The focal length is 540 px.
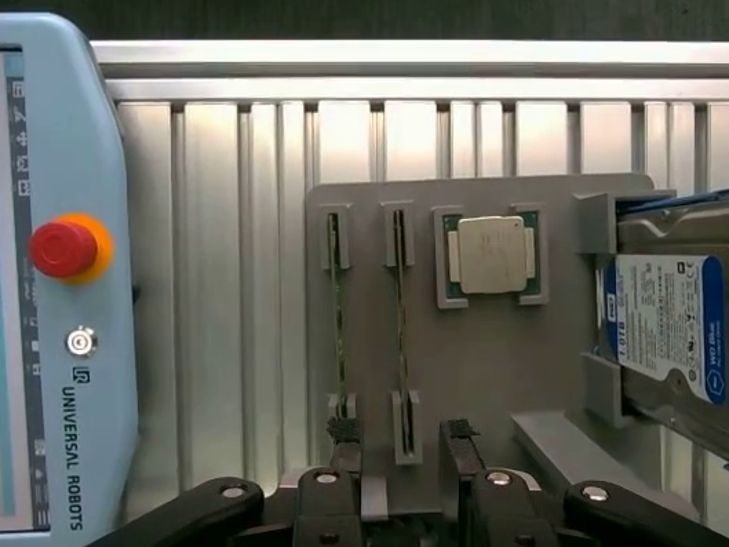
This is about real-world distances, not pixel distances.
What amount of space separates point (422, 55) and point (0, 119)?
0.235m

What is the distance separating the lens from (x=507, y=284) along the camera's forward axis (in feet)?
1.007

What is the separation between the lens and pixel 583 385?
32.3 cm

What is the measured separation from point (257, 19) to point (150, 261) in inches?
38.73

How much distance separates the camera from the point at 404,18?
3.783ft

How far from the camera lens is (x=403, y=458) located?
30.2 cm

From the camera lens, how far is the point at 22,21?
28.1 cm

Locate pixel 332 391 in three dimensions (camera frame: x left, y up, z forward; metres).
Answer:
(0.019, -0.070, 0.324)

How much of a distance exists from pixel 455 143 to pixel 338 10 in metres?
0.963

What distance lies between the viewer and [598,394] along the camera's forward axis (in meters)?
0.304

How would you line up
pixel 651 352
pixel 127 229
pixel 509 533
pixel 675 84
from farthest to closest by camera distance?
pixel 675 84 > pixel 127 229 > pixel 651 352 > pixel 509 533

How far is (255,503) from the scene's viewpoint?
100 mm

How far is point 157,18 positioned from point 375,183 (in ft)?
3.465

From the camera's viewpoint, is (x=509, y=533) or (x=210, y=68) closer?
(x=509, y=533)

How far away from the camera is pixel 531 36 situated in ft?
3.811

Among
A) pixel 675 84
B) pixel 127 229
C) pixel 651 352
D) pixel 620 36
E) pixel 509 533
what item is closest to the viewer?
pixel 509 533

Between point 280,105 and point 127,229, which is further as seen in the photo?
point 280,105

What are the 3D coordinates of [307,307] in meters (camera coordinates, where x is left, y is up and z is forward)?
(0.034, -0.021, 0.329)

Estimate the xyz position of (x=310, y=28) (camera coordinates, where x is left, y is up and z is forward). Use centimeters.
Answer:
(11.4, 52.4, 115.0)

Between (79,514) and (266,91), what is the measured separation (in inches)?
10.26

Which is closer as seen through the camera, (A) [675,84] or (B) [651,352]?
(B) [651,352]

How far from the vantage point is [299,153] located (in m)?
0.326

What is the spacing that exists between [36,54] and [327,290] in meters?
0.198
